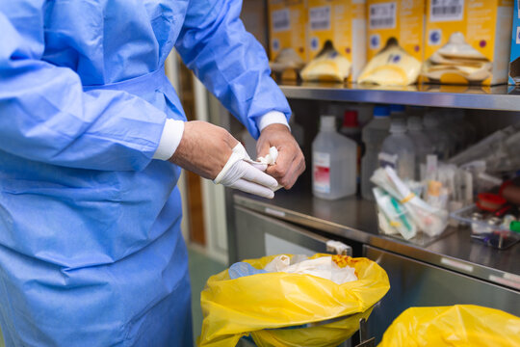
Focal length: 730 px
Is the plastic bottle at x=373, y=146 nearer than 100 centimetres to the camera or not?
No
